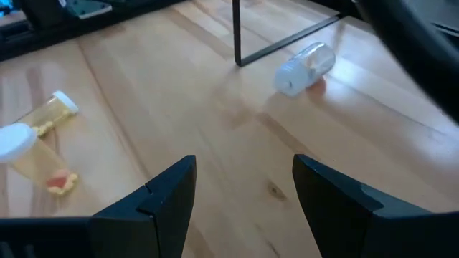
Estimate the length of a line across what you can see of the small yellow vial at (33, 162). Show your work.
Actual span ≈ 2.5 cm
Edge pixels: (25, 176), (45, 144)
Span in the image = sqrt((45 - 25)^2 + (176 - 144)^2) = 38 px
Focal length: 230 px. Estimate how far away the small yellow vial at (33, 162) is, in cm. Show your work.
Distance from the camera = focal length * actual span / span in the image = 230 * 2.5 / 38 = 15.1 cm
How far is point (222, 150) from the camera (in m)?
0.202
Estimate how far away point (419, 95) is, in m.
0.227
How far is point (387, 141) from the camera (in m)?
0.195
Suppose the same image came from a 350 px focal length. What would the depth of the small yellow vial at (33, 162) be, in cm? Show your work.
Distance from the camera = focal length * actual span / span in the image = 350 * 2.5 / 38 = 23.0 cm
